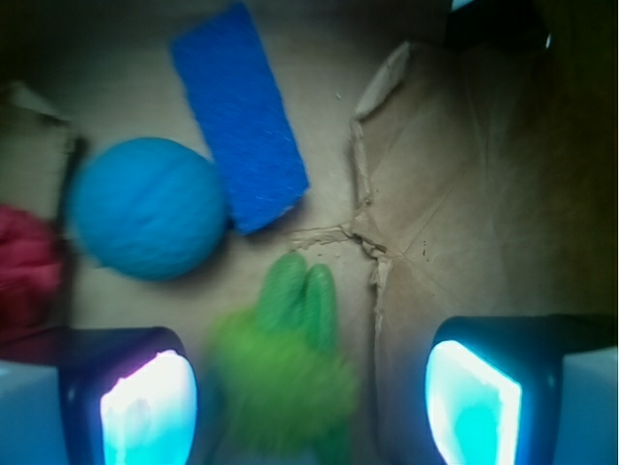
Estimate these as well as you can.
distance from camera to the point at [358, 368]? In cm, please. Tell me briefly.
I'd estimate 10.7 centimetres.
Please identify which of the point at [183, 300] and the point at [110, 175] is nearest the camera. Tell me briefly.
It's the point at [110, 175].
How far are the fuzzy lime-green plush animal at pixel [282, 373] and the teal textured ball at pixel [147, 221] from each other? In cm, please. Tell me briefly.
About 4.9 centimetres apart.
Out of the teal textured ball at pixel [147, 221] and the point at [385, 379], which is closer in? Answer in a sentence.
The teal textured ball at pixel [147, 221] is closer to the camera.
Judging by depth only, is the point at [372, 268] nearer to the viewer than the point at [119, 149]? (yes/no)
No
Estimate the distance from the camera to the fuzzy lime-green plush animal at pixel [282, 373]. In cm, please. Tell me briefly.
About 7.9 centimetres from the camera.
